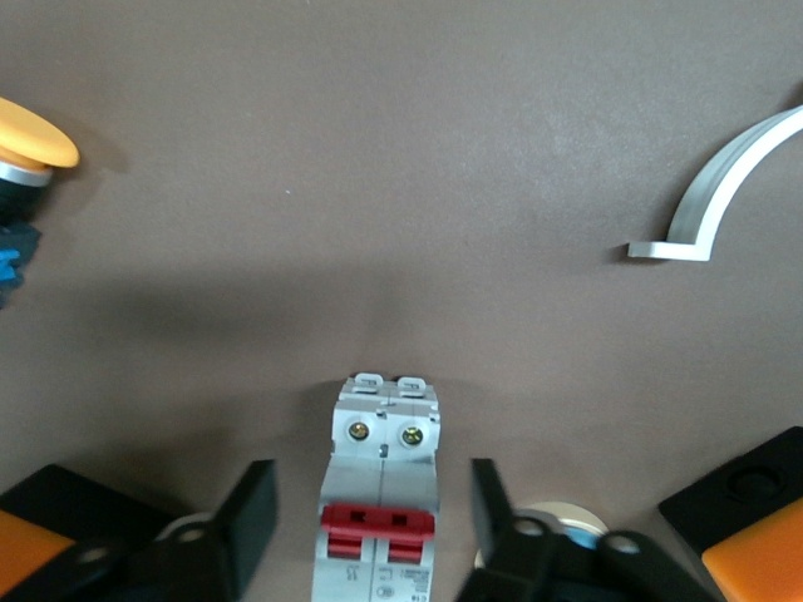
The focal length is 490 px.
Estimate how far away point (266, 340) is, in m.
0.199
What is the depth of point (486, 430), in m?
0.205
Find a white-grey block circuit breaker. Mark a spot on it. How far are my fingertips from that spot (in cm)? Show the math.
Where the fingertips would meet: pixel (372, 479), depth ≈ 16.4 cm
White-grey block circuit breaker: pixel (374, 544), depth ≈ 13.8 cm
Forward = object depth − fingertip depth = 13.8 − 16.4 = -2.6 cm
Right of the fingertips ≈ 0.2 cm
Down from the fingertips ≈ 0.9 cm
Total distance = √(forward² + right² + down²) = √((-2.6)² + 0.2² + 0.9²) = 2.8 cm
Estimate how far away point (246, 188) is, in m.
0.190
